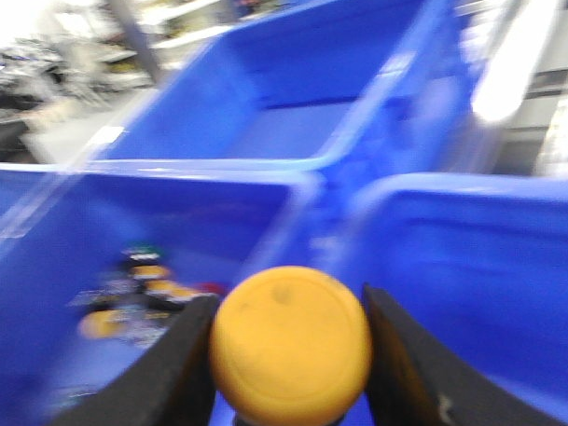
The spot at pixel [294, 99] to the spot at pixel [355, 213], how far in m? No need to be exact.
Answer: 0.49 m.
What's the 3D distance the spot at pixel [239, 337] to the spot at pixel [98, 161] in m? No need to be exact.
Answer: 0.56 m.
Can you tell how far the spot at pixel [313, 190] is from the camera in m? No need to be exact.
Answer: 0.34 m.
Compared with the spot at pixel [294, 99], is the spot at pixel [0, 192] closer to the camera?
Answer: No.
